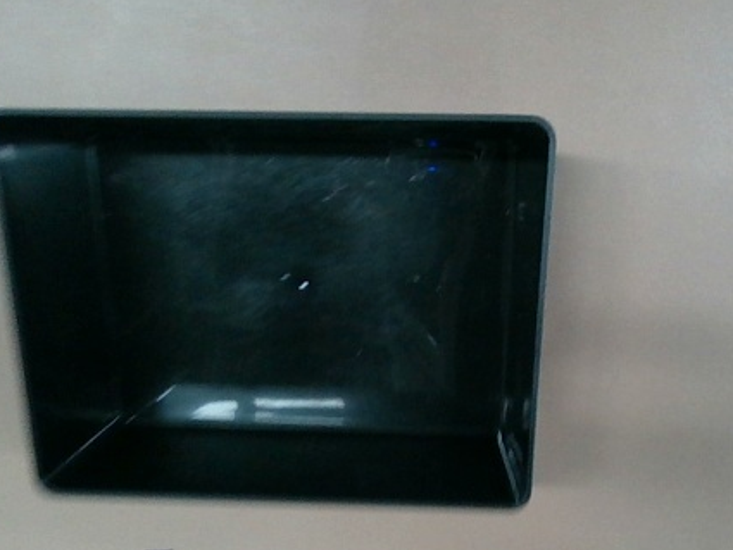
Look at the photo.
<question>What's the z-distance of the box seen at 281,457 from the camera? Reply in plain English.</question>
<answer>46.4 centimetres or so.</answer>
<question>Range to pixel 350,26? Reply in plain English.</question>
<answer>Looks like 45.8 centimetres.</answer>
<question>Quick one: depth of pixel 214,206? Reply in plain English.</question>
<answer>48.5 centimetres.</answer>
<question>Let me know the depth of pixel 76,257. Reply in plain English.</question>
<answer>Looks like 47.0 centimetres.</answer>
